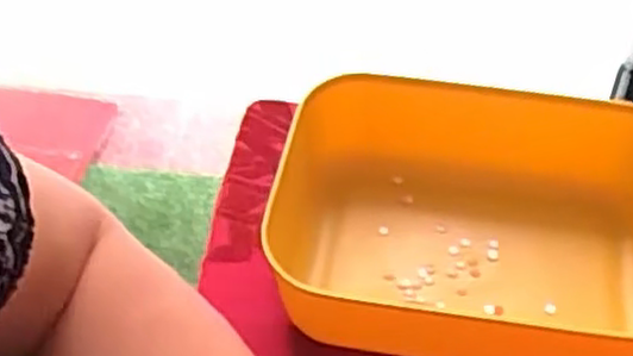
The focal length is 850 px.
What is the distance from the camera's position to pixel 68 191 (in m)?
0.351

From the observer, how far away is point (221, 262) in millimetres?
428

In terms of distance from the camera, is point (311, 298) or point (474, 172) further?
point (474, 172)

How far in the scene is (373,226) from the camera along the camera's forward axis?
44.2cm

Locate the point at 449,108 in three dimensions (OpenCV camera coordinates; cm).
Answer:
(6.9, -3.6, 43.7)

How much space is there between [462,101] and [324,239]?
10.2 cm

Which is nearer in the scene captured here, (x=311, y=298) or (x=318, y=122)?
(x=311, y=298)

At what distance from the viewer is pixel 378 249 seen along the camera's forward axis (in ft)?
1.434

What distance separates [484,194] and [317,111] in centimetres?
10.1

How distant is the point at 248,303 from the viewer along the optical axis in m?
0.420

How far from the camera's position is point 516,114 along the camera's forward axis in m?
0.434

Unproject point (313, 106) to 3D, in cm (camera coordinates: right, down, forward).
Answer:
(-0.1, -3.7, 43.6)

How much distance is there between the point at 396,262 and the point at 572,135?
11.2 centimetres

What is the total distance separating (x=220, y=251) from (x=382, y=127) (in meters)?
0.106

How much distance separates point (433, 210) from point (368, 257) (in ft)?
0.157

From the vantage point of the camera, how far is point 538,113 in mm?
432

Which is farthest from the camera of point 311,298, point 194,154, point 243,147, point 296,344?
point 194,154

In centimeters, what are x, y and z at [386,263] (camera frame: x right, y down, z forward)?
(3.6, 4.4, 43.3)

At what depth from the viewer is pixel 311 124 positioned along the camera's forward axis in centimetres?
44.3

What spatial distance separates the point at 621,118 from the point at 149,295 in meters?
0.246

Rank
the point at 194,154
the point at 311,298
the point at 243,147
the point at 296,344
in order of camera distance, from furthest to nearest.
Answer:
the point at 194,154 → the point at 243,147 → the point at 296,344 → the point at 311,298

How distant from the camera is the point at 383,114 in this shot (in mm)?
441
